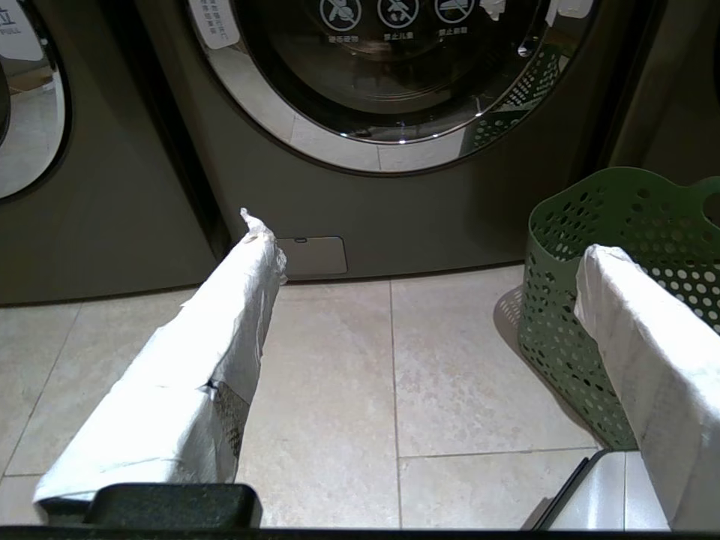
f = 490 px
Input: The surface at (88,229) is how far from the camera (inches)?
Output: From the lens, the surface at (88,229) is about 35.8 in away.
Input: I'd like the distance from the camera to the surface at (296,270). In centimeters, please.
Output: The surface at (296,270) appears at a camera distance of 100.5 cm.
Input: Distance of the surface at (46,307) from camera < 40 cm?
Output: no
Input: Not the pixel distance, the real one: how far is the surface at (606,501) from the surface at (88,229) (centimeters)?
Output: Between the surface at (606,501) and the surface at (88,229), the distance is 92.5 cm.
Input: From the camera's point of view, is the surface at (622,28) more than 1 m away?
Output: no
